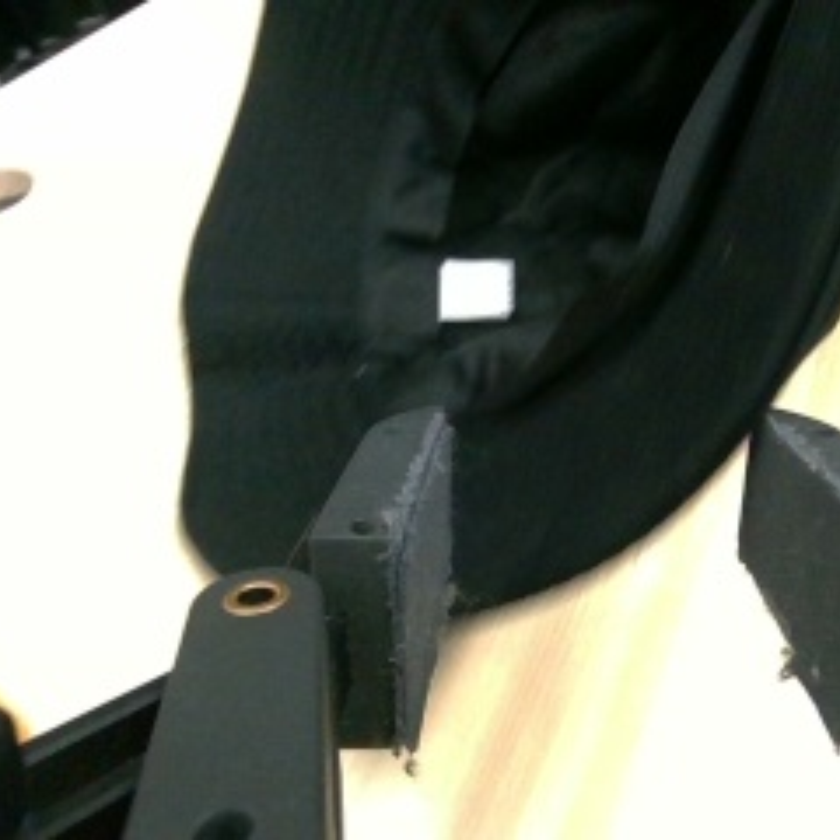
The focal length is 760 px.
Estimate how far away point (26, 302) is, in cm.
32.5
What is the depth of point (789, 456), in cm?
9.0
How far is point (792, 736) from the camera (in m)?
0.202
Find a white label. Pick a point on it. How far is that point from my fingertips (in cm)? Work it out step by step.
Where the fingertips would meet: at (601, 463), depth ≈ 11.2 cm
White label: at (477, 292), depth ≈ 30.2 cm
Forward = object depth − fingertip depth = 30.2 − 11.2 = 19.0 cm
Right of the fingertips ≈ -3.1 cm
Down from the fingertips ≈ -5.7 cm
Total distance = √(forward² + right² + down²) = √(19.0² + (-3.1)² + (-5.7)²) = 20.1 cm
